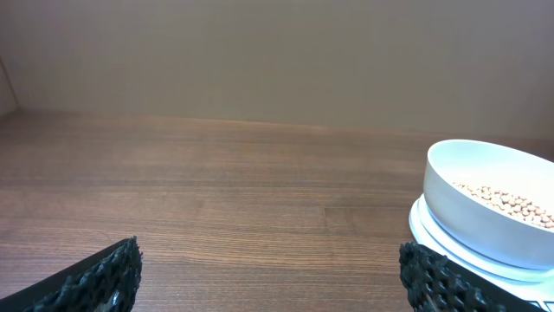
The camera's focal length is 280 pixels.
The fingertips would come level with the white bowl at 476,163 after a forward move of 9.8 inches.
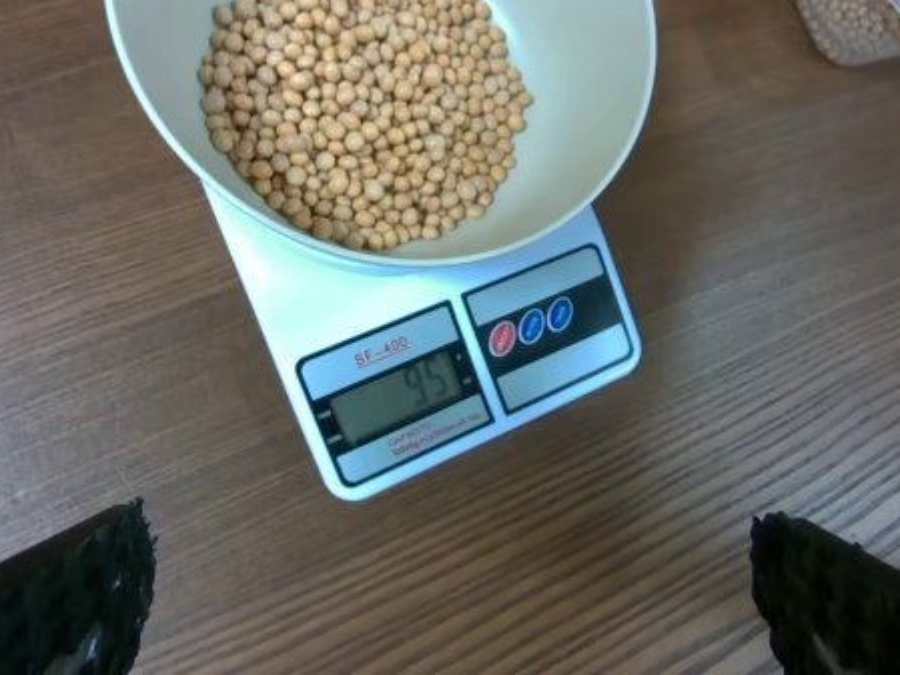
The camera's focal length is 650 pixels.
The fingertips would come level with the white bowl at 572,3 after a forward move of 7.9 inches.
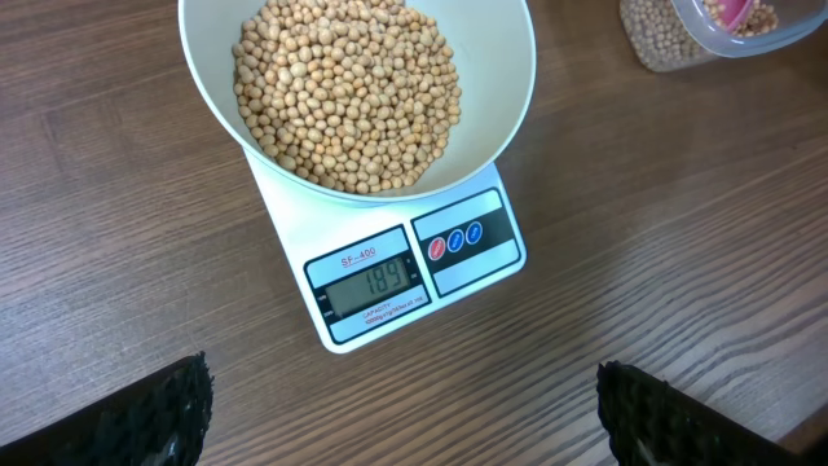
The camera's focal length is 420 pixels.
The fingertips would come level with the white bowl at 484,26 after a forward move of 7.9 inches.
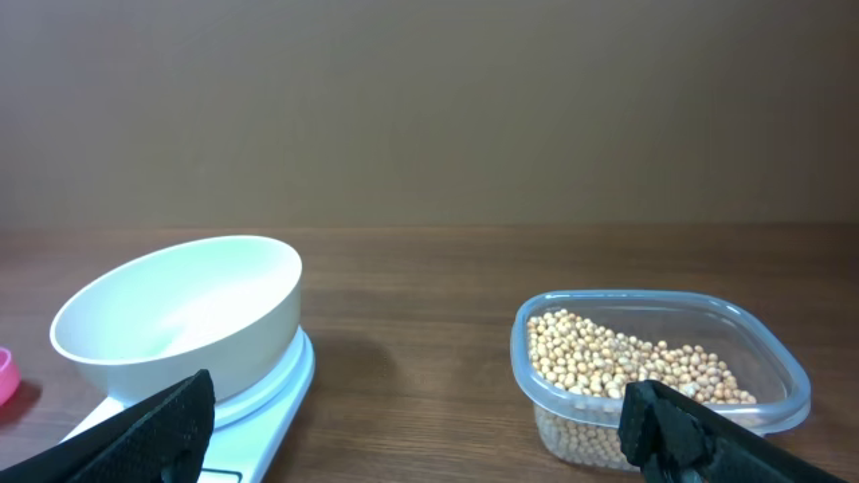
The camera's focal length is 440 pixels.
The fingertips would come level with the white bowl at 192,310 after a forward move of 10.0 inches.
